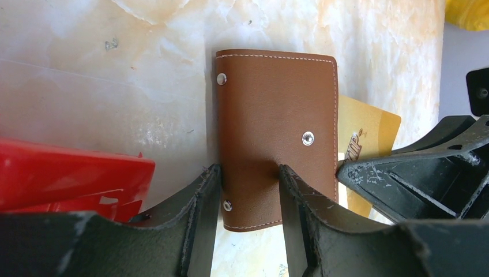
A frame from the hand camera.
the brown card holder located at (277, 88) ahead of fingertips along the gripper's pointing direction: 1.4 in
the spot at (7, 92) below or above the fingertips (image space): above
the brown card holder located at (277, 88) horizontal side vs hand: right
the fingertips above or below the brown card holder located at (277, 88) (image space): below
